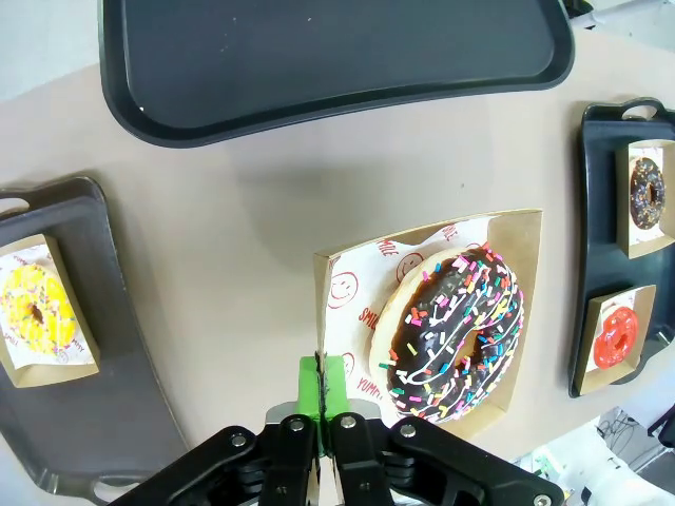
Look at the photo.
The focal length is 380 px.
Input: Which object, the box at column 522, row 237 or the spot at pixel column 439, row 458, has more distance to the camera? Reply in plain English.
Output: The box at column 522, row 237 sits farther back.
Input: How far away does the spot at pixel column 488, row 307 sit from the point where this was shot? Reply in plain English.
Output: Approximately 169 mm.
Input: Compare the depth of the spot at pixel column 434, row 60 and the spot at pixel column 589, row 295; which is closer to the camera? Reply in plain English.
Output: The spot at pixel column 434, row 60 is closer to the camera.
Input: Estimate depth: the spot at pixel column 502, row 121. Reply in plain English.
Output: Close to 354 mm.
Input: Relative to the camera, is the spot at pixel column 441, row 106 nearer than the spot at pixel column 582, row 341?
Output: Yep.
